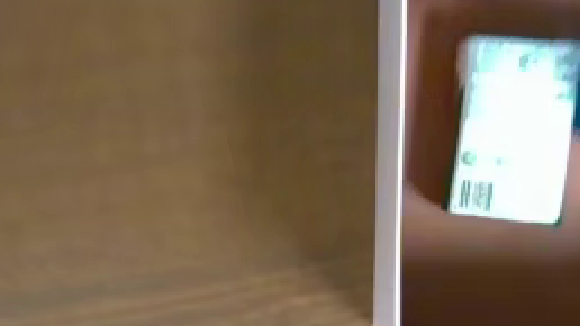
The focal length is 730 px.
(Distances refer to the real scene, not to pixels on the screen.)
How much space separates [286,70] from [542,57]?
129mm

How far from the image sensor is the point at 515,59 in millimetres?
372

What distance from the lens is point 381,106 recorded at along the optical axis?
38.1 cm

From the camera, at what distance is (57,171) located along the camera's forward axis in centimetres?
40.6

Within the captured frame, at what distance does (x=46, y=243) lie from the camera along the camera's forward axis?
404 millimetres

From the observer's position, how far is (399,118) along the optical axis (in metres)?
0.310

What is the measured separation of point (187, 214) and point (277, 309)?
7.2cm

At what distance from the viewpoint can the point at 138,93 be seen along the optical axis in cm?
40.7

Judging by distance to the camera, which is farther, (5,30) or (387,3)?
(5,30)

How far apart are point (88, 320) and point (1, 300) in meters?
0.053

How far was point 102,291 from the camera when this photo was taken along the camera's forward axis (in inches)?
15.83

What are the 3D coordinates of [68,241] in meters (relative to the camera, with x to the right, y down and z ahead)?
(-0.126, 0.045, 0.404)

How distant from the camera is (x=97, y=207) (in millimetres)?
404

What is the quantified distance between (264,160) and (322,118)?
0.039 meters

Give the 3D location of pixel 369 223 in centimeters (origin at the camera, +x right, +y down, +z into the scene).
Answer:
(4.2, 3.4, 40.0)

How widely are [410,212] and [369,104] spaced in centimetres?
6.2

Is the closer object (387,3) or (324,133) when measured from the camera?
(387,3)

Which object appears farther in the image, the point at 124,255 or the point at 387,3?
the point at 124,255

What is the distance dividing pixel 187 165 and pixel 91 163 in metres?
0.055

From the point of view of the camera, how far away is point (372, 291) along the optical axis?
397 mm

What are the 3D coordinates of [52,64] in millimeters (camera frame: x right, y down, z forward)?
(-135, -56, 409)
